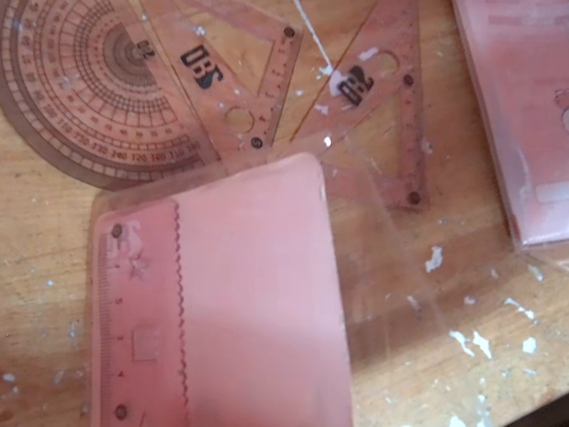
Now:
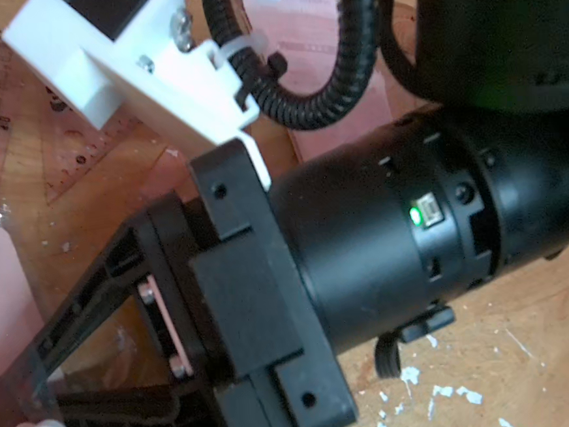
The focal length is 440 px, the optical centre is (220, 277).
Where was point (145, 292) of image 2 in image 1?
moved
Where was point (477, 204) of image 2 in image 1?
moved
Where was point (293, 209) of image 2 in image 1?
moved
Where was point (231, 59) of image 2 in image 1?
moved
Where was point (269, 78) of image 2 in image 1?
moved
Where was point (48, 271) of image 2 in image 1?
hidden
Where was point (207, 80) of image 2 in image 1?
moved
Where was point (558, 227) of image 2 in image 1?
moved
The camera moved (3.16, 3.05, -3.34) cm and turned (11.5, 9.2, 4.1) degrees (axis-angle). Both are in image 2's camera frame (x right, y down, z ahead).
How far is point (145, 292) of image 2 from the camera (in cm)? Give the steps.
Match in image 1: it moved, so can't triangulate
Estimated depth ≈ 12.6 cm
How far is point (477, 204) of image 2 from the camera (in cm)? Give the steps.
Match in image 1: it moved, so can't triangulate
Estimated depth ≈ 10.4 cm
